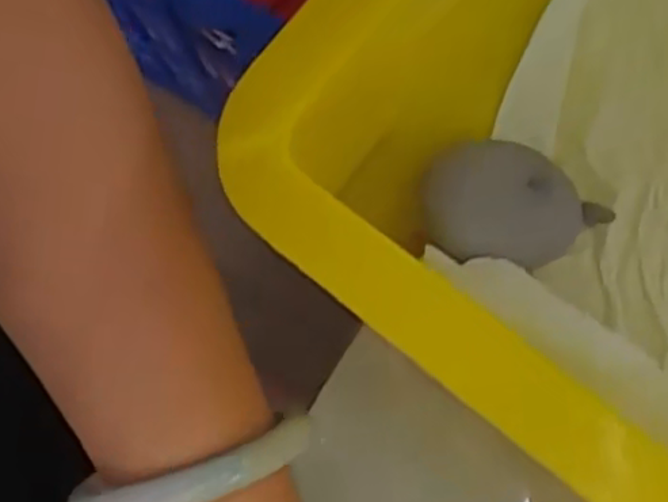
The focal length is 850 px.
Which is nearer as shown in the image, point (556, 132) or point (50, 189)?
point (50, 189)

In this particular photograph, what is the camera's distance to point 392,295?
19.2 cm

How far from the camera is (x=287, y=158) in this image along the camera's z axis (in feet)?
0.651

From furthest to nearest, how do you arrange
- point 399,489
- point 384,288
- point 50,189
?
point 399,489 → point 50,189 → point 384,288

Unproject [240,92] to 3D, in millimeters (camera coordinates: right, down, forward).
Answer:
(-22, -36, 196)

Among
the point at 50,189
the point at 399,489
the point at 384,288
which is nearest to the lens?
the point at 384,288

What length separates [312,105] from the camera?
7.78 inches

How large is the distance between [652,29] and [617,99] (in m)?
0.028

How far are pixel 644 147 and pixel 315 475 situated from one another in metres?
0.148

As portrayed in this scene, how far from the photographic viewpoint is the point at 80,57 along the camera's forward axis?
0.225 m

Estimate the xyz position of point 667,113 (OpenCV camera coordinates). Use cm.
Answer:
(10.9, -4.5, 27.9)

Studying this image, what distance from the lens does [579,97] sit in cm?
27.9

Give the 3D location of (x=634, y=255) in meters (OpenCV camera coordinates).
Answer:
(0.096, 0.002, 0.272)

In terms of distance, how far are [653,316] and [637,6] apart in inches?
4.06

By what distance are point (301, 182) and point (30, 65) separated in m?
0.083

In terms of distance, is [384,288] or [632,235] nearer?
[384,288]

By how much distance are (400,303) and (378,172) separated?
0.100m

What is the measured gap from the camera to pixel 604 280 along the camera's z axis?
0.273m

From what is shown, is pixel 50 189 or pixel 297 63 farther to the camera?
pixel 50 189

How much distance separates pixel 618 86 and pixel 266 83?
139 mm

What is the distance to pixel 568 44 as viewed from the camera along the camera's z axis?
28.2cm

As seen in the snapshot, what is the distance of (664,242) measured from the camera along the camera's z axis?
0.273 m

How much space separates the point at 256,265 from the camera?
0.257m
